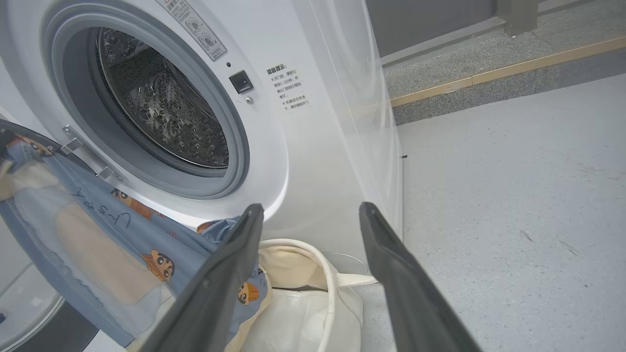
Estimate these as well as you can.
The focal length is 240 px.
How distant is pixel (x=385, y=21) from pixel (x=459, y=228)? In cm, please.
~89.0 centimeters
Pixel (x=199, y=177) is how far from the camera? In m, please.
~0.502 meters
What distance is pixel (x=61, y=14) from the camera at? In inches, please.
~11.1 inches
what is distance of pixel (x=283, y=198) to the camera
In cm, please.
~39.0 centimeters
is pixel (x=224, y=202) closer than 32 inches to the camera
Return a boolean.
true
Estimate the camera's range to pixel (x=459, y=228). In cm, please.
~54.9 centimeters
